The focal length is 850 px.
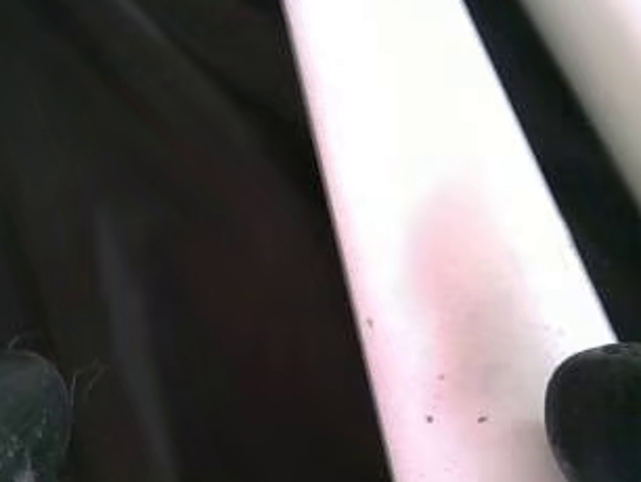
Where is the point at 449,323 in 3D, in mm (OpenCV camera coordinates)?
(17, 11, 117)

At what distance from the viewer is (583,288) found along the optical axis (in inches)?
4.87

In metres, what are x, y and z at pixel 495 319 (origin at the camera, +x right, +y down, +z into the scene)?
(0.023, 0.011, 0.117)

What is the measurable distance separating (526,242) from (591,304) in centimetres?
1.5

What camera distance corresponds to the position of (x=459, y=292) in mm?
119

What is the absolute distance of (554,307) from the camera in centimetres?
11.9

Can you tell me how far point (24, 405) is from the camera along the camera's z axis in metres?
0.082

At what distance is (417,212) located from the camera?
113mm

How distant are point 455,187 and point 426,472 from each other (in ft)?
0.122

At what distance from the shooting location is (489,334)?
0.377 feet

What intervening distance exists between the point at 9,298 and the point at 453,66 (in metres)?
0.089

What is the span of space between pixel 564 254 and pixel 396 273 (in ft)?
0.099

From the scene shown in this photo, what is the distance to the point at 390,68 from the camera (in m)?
0.135

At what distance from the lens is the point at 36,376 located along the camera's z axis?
90mm

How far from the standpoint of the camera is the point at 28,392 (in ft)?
0.278

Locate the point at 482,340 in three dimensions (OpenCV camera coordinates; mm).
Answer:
(21, 13, 115)
